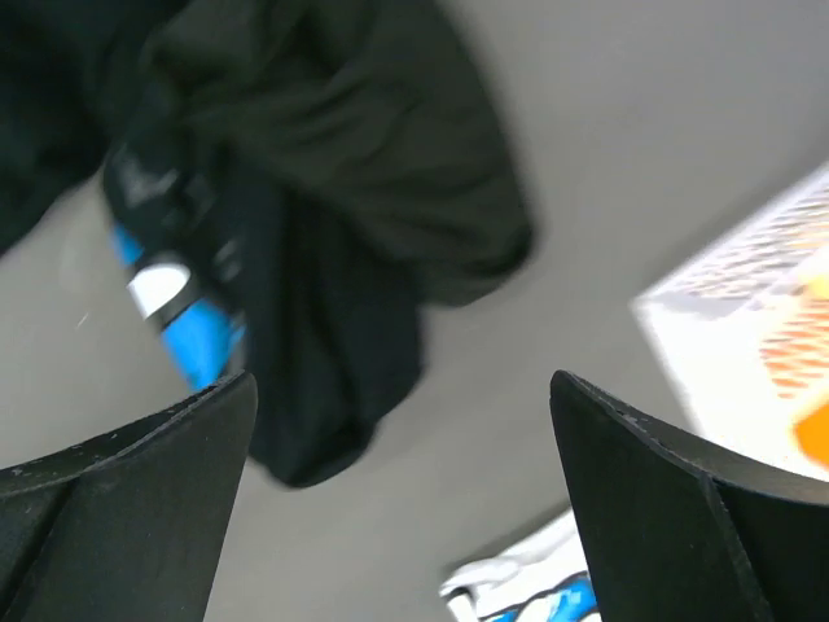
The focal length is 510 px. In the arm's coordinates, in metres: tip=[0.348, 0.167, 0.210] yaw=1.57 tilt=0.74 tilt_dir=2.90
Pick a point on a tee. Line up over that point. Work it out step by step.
Tee: pixel (337, 195)
Spot straight below the gripper: (351, 314)
Error right in the image ≈ -0.008 m
Error up in the image ≈ 0.063 m
Image right, in the arm's axes = (cos(yaw), sin(yaw)) = (cos(1.57), sin(1.57)) = (0.001, 1.000)
Image up, in the arm's axes = (-sin(yaw), cos(yaw)) = (-1.000, 0.001)
Move = error right * image right + error up * image up = -0.008 * (0.001, 1.000) + 0.063 * (-1.000, 0.001) = (-0.063, -0.008) m
Target = tip + move = (0.348, 0.167) + (-0.063, -0.008) = (0.285, 0.159) m
Length of the move = sqrt((-0.063)^2 + (-0.008)^2) = 0.064 m
Lined up before moving (within 0.02 m)? 0.064 >= 0.02, so no
